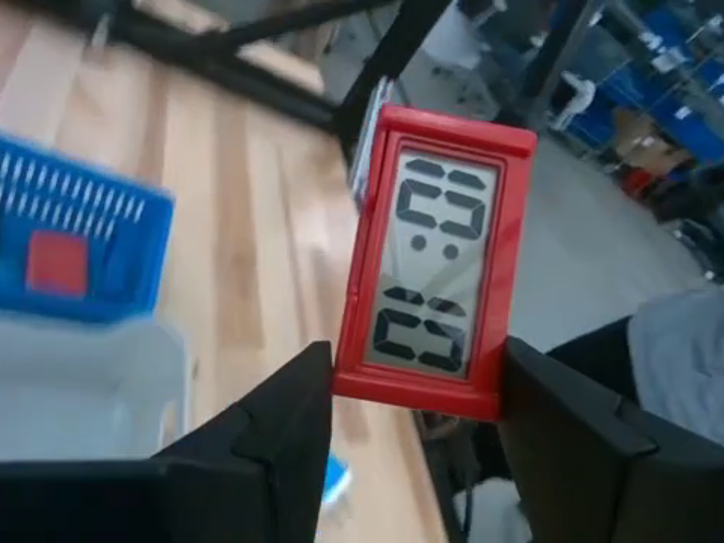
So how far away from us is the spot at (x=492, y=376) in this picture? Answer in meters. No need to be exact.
0.10 m.

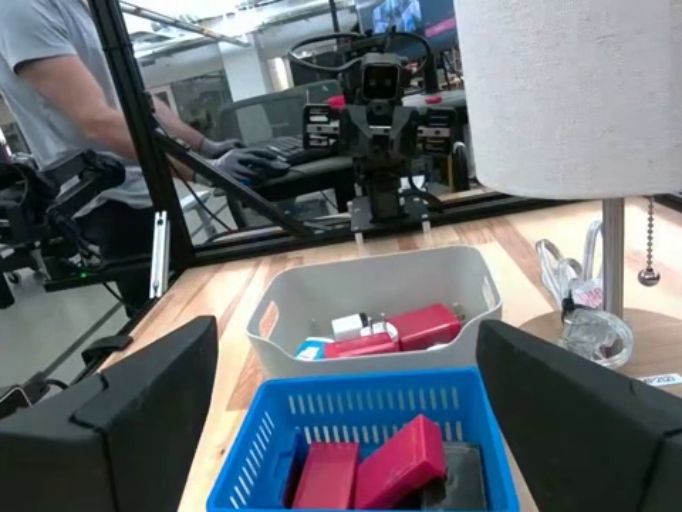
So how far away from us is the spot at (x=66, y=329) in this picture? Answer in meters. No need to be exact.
2.89 m.

